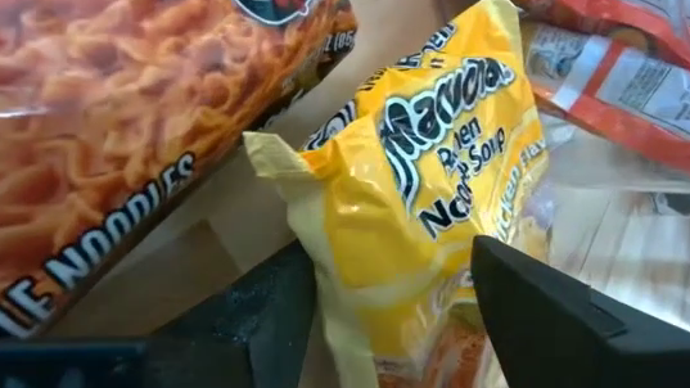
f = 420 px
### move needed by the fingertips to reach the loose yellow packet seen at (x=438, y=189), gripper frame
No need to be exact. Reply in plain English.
1 centimetre right, 2 centimetres up and 0 centimetres back in the gripper frame.

